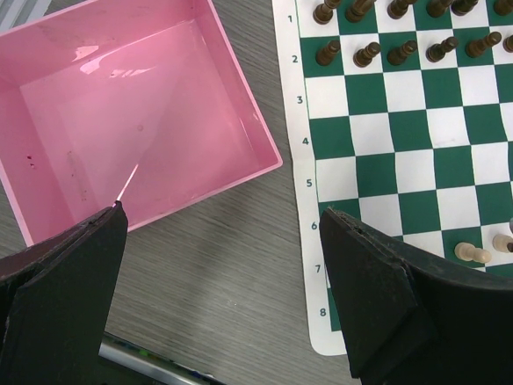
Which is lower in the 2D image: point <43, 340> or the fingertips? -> point <43, 340>
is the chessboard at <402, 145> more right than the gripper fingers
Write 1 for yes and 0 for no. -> 1
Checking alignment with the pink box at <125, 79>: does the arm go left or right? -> left
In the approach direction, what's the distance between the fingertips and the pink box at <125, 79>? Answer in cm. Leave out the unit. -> 16.6
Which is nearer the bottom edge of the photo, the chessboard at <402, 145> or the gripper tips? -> the gripper tips
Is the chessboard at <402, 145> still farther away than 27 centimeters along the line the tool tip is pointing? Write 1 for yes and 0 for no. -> 0
